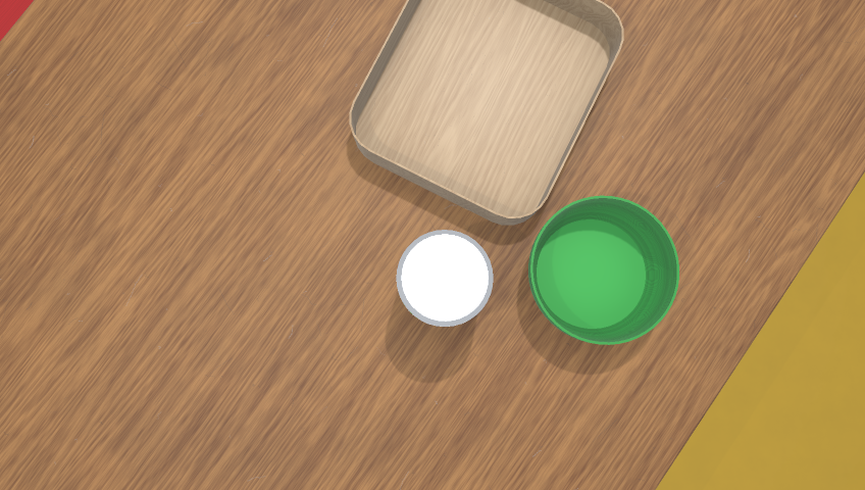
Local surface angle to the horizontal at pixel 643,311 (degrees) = 71
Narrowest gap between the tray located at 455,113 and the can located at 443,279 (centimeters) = 4
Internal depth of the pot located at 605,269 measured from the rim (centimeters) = 5
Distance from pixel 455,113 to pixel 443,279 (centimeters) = 19
